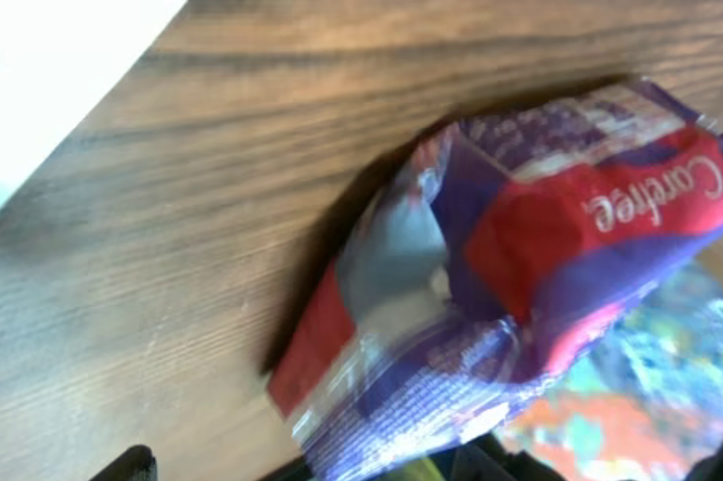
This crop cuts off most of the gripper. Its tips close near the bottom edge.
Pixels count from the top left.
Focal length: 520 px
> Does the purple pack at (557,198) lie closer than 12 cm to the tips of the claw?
yes
